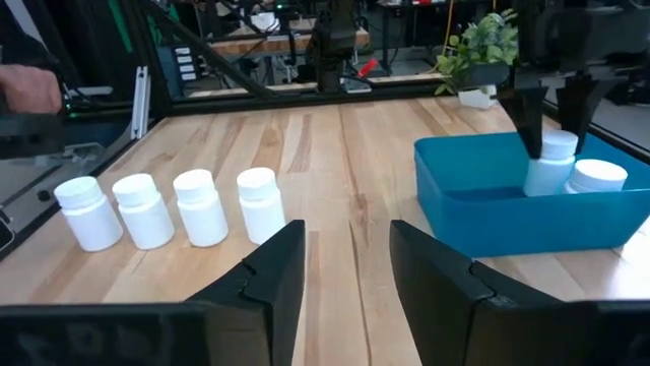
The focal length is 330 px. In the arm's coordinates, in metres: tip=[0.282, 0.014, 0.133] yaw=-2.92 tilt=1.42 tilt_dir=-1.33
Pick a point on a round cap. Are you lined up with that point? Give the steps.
Round cap: at (77, 192)
Spot straight below the gripper: below the picture
Offset right in the picture: about -0.258 m
Offset up in the picture: about 0.182 m
Picture right, in the arm's axes = (cos(yaw), sin(yaw)) = (cos(-2.92), sin(-2.92)) = (-0.976, -0.220)
Picture up, in the arm's axes = (-sin(yaw), cos(yaw)) = (0.220, -0.976)
Move = offset right * picture right + offset up * picture up = -0.258 * (-0.976, -0.220) + 0.182 * (0.220, -0.976) = (0.292, -0.121) m
New position = tip + move = (0.282, 0.014) + (0.292, -0.121) = (0.574, -0.107) m
Length of the move = sqrt(0.292^2 + (-0.121)^2) = 0.316 m
Lined up (within 0.02 m)? 0.316 >= 0.02, so no
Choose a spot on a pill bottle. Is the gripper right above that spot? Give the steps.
Pill bottle: at (86, 209)
Spot straight below the gripper: below the picture
Offset right in the picture: about -0.257 m
Offset up in the picture: about 0.181 m
Picture right, in the arm's axes = (cos(yaw), sin(yaw)) = (cos(-2.92), sin(-2.92)) = (-0.976, -0.220)
Picture up, in the arm's axes = (-sin(yaw), cos(yaw)) = (0.220, -0.976)
Move = offset right * picture right + offset up * picture up = -0.257 * (-0.976, -0.220) + 0.181 * (0.220, -0.976) = (0.291, -0.120) m
New position = tip + move = (0.282, 0.014) + (0.291, -0.120) = (0.573, -0.106) m
Length of the move = sqrt(0.291^2 + (-0.120)^2) = 0.315 m
Lined up (within 0.02 m)? 0.315 >= 0.02, so no
